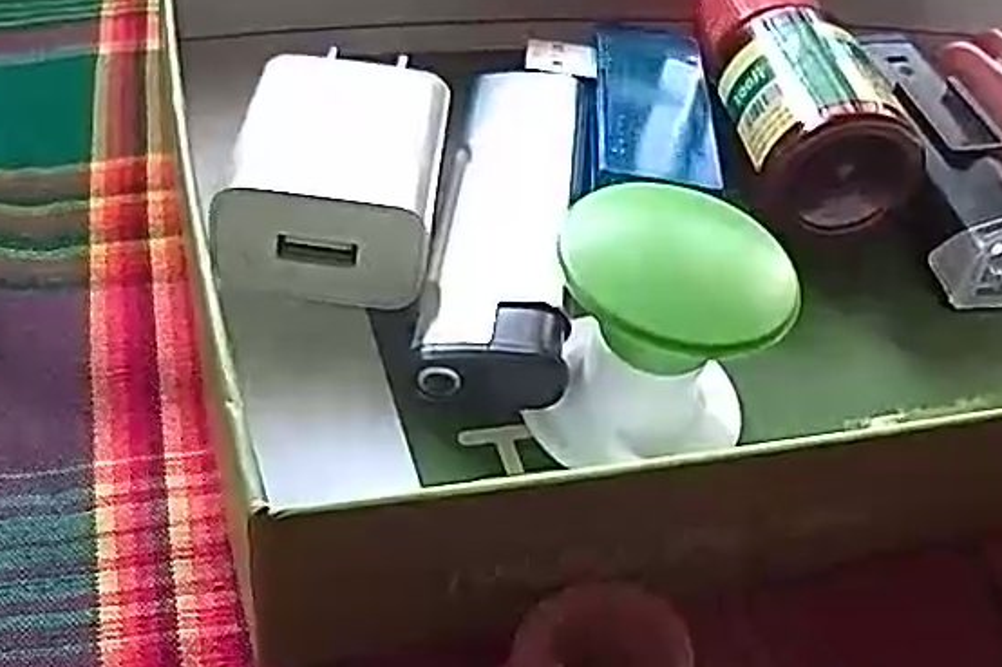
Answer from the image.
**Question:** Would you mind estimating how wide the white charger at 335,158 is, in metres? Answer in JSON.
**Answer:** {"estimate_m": 0.031}

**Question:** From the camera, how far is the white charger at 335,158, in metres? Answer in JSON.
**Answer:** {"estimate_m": 0.160}

